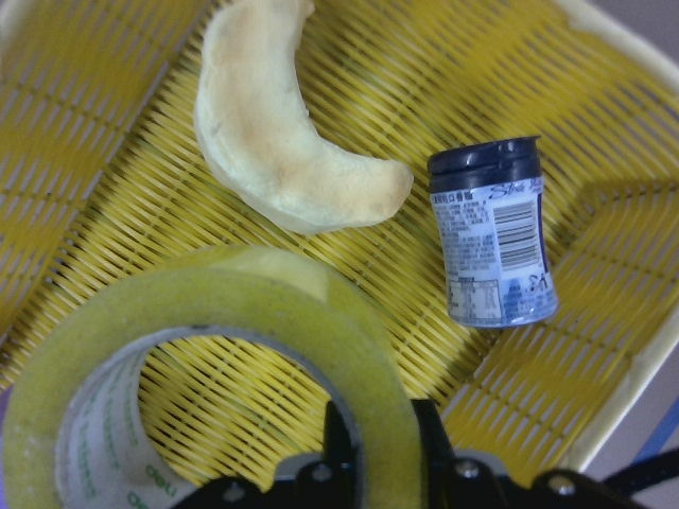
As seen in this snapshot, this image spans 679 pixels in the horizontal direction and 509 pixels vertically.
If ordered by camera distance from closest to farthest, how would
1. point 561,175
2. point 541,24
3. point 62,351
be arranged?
point 62,351, point 541,24, point 561,175

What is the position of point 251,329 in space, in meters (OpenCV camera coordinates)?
(-0.024, 0.020, 0.124)

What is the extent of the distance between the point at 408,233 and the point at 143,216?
136 millimetres

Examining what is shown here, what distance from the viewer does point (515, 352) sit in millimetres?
248

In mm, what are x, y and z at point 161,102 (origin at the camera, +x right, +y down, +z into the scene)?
(-91, -74, 243)

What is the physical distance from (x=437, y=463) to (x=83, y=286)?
0.209 meters

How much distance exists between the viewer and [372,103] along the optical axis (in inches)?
9.53

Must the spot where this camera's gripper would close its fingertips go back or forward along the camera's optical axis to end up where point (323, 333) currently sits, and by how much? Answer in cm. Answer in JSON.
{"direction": "back", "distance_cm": 3.4}

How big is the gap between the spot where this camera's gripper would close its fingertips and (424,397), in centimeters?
11.0

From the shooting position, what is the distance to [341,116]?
0.794 ft

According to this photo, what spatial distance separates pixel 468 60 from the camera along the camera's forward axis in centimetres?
23.5

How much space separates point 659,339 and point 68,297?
0.902 ft

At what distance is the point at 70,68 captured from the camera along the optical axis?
8.10 inches

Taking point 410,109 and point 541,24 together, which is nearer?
point 541,24

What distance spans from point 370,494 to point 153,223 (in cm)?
17.8

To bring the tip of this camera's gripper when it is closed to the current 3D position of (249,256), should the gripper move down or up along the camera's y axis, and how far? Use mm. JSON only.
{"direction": "up", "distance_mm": 59}

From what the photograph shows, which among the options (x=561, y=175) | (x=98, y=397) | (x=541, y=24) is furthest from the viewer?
(x=561, y=175)

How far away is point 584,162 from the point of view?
242 millimetres

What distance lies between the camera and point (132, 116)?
242 mm

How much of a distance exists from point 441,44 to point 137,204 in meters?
0.171

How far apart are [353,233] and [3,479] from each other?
6.71 inches

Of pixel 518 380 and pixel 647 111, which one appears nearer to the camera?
pixel 647 111

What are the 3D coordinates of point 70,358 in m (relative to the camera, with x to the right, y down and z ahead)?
(-0.070, 0.027, 0.124)

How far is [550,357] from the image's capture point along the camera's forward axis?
23.1 cm

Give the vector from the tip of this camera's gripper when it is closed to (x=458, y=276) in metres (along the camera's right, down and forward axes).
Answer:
(0.039, -0.049, 0.058)

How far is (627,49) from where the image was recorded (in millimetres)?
190
